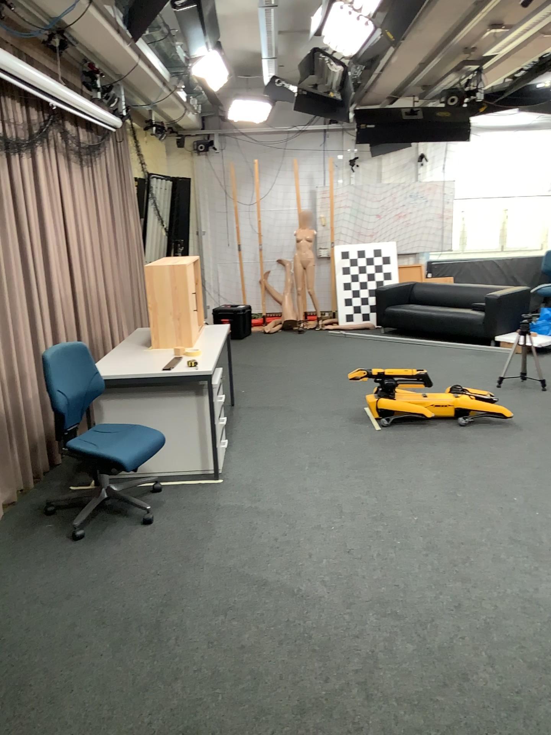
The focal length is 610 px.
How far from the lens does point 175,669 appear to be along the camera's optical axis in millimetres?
2254

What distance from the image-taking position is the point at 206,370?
3854 mm

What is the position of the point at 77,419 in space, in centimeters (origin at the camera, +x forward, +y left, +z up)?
(350, 113, -34)

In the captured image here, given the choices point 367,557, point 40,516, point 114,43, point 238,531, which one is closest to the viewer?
point 367,557

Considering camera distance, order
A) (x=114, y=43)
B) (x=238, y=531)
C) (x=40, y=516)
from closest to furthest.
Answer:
1. (x=238, y=531)
2. (x=40, y=516)
3. (x=114, y=43)

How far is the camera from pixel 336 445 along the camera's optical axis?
4406 mm

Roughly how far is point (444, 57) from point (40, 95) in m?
3.05

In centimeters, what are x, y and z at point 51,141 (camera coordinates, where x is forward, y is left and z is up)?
(425, 155, 152)

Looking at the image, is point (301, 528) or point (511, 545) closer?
point (511, 545)

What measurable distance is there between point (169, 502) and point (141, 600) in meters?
0.95

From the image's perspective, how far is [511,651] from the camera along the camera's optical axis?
228 cm

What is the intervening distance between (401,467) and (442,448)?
47cm

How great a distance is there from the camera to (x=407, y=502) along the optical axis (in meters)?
3.49

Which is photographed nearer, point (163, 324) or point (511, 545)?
point (511, 545)

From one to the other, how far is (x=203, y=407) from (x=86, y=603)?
1.43 m

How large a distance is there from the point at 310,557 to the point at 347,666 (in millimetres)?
758

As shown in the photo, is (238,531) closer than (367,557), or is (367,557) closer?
(367,557)

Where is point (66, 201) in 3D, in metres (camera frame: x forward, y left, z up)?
(4.50, 1.54, 1.17)

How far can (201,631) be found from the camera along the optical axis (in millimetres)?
2453

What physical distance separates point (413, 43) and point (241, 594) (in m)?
3.80

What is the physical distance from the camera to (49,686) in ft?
7.18

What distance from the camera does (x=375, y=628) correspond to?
7.97 feet

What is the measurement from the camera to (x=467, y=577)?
2.75 metres
